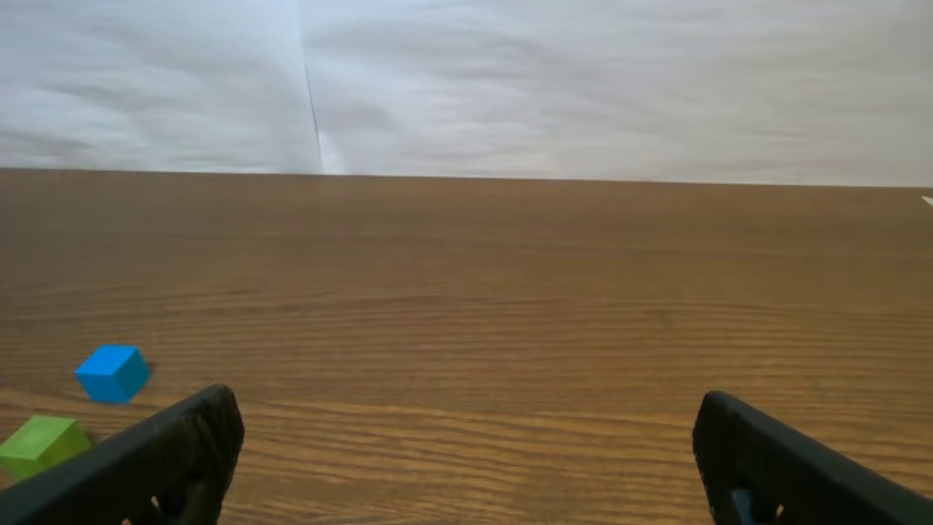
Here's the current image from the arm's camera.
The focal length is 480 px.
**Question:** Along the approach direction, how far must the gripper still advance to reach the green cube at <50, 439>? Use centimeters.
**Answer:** Still 10.7 centimeters.

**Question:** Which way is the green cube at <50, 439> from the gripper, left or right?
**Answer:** Left, no doubt.

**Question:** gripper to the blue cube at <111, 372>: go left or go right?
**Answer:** Hmm, left.

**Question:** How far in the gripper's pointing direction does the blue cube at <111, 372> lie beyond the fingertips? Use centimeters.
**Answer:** Estimated 16.0 centimeters.

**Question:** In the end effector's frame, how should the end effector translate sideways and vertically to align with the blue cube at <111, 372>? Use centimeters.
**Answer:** It's 23.2 centimeters to the left and 13.1 centimeters down in the gripper's frame.

